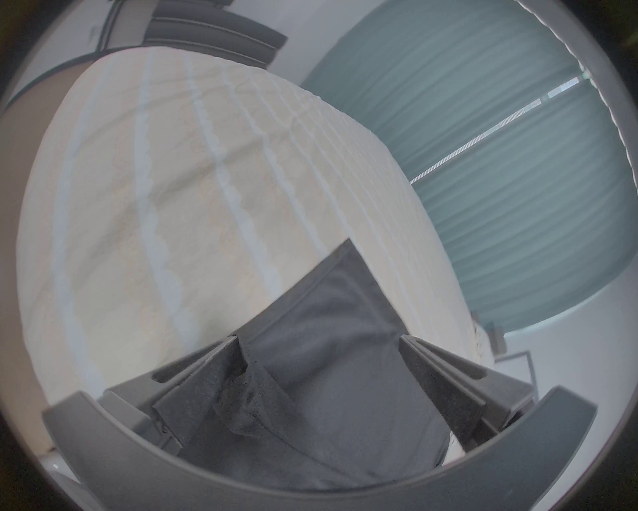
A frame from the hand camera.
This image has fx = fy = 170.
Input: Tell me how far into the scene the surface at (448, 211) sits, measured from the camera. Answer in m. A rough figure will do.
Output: 1.16 m
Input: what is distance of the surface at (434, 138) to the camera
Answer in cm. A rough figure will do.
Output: 102 cm
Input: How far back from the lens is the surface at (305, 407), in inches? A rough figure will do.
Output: 4 in
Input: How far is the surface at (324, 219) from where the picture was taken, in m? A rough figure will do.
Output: 0.23 m
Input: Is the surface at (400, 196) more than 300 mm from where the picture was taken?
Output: yes
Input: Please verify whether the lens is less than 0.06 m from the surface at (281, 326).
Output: no
